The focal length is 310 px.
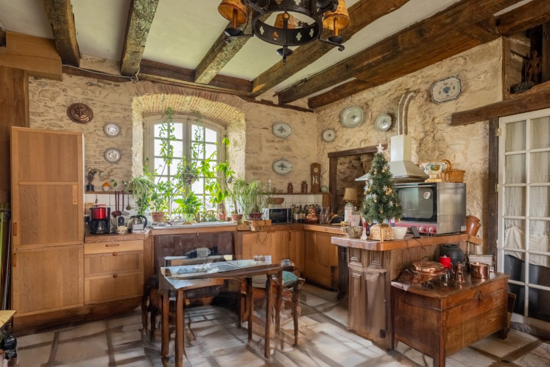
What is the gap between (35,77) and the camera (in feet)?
12.8

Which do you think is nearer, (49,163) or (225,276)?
(225,276)

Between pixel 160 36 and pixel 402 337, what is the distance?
4.09m

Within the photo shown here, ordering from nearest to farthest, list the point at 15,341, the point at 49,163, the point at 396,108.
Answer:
the point at 15,341
the point at 49,163
the point at 396,108

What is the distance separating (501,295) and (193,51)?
4439 mm

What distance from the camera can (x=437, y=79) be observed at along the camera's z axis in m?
4.07

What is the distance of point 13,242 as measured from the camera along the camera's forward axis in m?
3.19

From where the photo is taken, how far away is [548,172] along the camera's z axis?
312cm

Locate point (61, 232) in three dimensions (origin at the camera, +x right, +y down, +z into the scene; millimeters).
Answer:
(-2346, 537, 3402)

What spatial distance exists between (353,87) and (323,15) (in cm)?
324

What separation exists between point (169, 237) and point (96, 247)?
2.75 feet

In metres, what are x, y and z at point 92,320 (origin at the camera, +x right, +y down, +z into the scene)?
(-2.05, 1.54, 3.48)

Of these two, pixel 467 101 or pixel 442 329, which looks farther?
pixel 467 101

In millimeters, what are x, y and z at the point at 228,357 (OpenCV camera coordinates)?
(-406, 1504, 2676)

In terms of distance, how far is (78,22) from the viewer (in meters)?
3.34

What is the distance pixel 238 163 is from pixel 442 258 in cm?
350

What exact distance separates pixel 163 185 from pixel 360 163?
362cm

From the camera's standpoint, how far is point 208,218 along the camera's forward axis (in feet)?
15.8

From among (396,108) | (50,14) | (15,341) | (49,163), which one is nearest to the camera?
(15,341)

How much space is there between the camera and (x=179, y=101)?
499cm

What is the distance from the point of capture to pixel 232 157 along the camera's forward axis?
561 cm

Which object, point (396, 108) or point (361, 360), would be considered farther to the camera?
point (396, 108)

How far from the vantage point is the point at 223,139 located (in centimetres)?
522
